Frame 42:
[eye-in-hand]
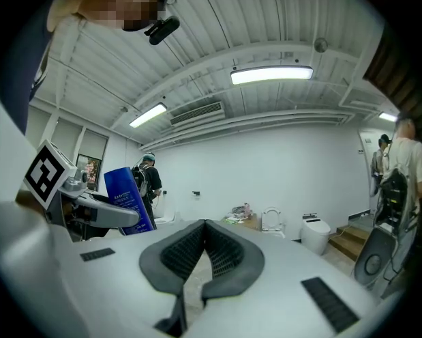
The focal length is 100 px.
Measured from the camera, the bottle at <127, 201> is 0.14 metres away.
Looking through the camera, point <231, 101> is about 1.88 metres away.
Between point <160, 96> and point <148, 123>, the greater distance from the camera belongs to point <148, 123>.
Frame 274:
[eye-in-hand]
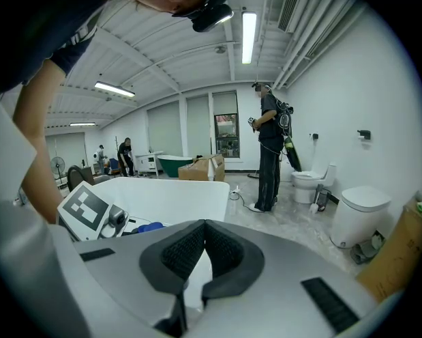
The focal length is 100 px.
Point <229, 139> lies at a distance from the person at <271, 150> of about 2.05 metres.
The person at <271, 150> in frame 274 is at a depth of 1.06 metres.
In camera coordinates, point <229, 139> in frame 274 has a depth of 2.98 metres.
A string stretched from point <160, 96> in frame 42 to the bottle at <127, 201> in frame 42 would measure 2.22 metres.
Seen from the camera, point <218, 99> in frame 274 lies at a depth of 2.77 metres.
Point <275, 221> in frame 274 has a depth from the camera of 1.00 metres.
